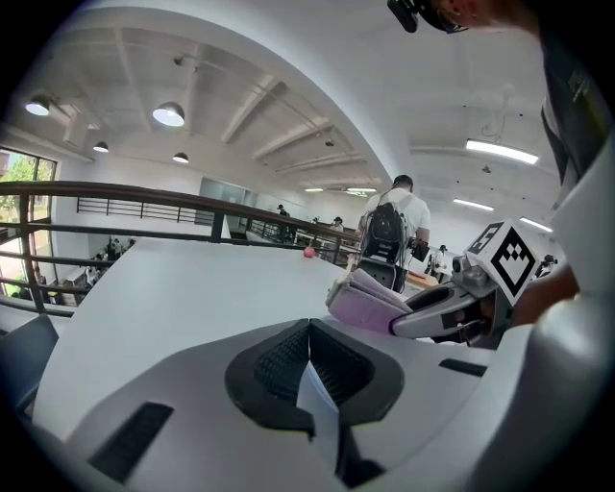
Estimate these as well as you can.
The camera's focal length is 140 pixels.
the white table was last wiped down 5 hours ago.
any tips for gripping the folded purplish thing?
pinch it gently by an edge
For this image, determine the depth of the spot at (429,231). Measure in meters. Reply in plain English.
Along the camera's viewing axis, the spot at (429,231) is 0.95 meters out.
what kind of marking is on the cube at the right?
it has a blocky black and white pattern, like a fiducial marker.
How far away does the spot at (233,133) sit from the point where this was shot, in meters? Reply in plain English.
Measured from the camera, the spot at (233,133) is 3.95 meters away.
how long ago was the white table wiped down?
it was wiped down 5 hours ago.
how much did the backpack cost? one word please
unknown
